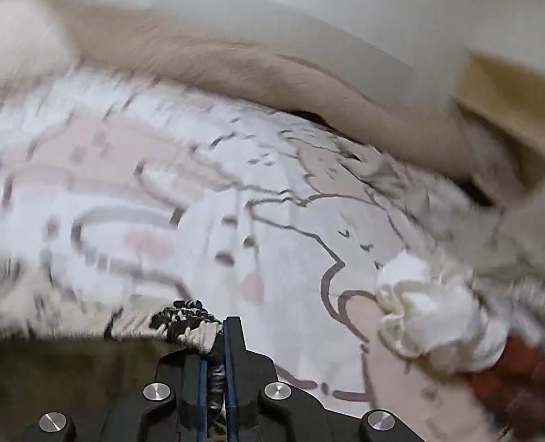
Question: What's the depth of the spot at pixel 339,431 in this frame? (Unit: meters)
Answer: about 0.064 metres

Question: Work out whether the spot at pixel 388,26 or the spot at pixel 168,130 is the more distant one.
Answer: the spot at pixel 388,26

Question: From this vantage point, how far off is the spot at pixel 94,430? (Unit: meters)
Answer: about 0.056 metres

Question: What distance is there between the spot at pixel 388,26 and the spot at pixel 94,430? (Unit: meters)
Answer: about 1.562 metres

Question: distance camera the spot at pixel 453,176
(Unit: meters)
Answer: about 1.194 metres

Question: For this photo, is the spot at pixel 192,112 or the spot at pixel 475,162 closer to the camera?
Answer: the spot at pixel 192,112

Question: In three-dimensional space, how far apart are the spot at pixel 168,130 and the spot at pixel 453,176? (Unit: meters)
Answer: about 1.089 metres

